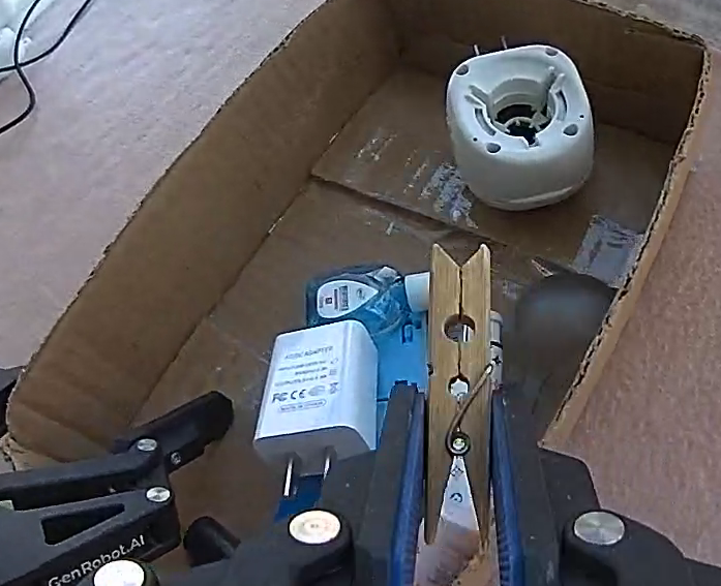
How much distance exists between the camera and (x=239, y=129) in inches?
10.18

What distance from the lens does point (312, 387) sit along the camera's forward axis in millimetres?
201

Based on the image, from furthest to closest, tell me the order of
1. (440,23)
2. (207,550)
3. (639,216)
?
(440,23) > (639,216) > (207,550)

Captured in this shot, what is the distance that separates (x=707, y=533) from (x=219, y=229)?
0.22 m

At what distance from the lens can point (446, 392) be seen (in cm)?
12.1

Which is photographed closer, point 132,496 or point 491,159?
point 132,496

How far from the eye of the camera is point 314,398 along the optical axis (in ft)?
0.65

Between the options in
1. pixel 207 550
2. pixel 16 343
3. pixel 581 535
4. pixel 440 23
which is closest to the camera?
pixel 581 535

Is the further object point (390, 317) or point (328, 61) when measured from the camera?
point (328, 61)

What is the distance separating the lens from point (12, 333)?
31.9cm

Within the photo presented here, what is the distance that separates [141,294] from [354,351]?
95 mm

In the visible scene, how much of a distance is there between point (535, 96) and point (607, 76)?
40mm

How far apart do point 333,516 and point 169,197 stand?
18.6cm

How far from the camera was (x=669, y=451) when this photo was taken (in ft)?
0.65

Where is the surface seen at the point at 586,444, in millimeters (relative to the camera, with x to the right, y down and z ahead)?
(77, 54, 208)

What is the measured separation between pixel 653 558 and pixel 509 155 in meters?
0.16

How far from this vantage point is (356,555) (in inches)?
3.17

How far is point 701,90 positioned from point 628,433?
0.399ft

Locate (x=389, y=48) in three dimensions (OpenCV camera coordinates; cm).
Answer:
(1.2, -12.3, 30.5)

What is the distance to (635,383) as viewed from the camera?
0.21 metres

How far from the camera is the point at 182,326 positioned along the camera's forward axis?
0.883 feet

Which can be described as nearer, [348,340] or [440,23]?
[348,340]

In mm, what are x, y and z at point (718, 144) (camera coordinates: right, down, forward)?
(157, -65, 245)
